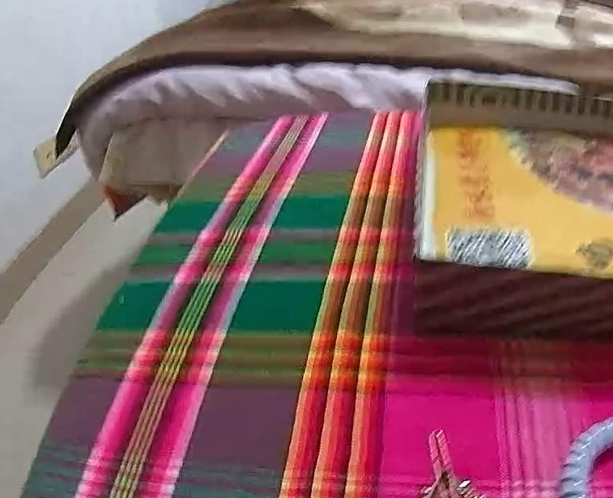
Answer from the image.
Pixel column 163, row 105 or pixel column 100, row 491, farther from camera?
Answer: pixel column 163, row 105
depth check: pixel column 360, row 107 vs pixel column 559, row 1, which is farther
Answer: pixel column 559, row 1
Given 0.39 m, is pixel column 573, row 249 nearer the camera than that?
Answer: yep
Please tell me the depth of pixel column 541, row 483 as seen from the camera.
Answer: about 0.126 m
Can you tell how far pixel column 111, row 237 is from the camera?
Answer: about 1.358 m
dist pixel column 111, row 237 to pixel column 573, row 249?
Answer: about 1.335 m
